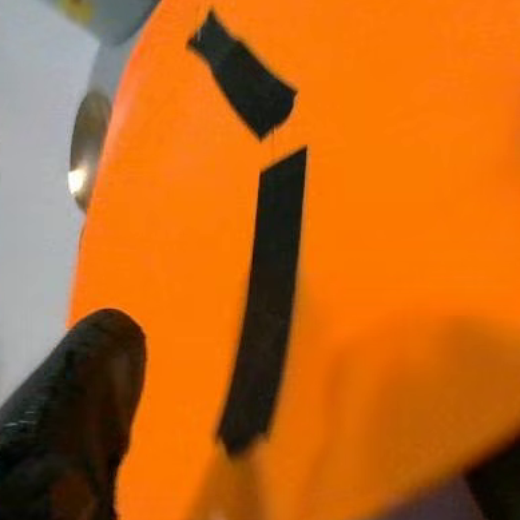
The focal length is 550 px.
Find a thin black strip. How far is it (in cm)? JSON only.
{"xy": [250, 407], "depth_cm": 11.4}
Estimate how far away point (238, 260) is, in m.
0.139
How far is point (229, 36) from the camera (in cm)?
18.5
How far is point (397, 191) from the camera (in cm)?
10.3
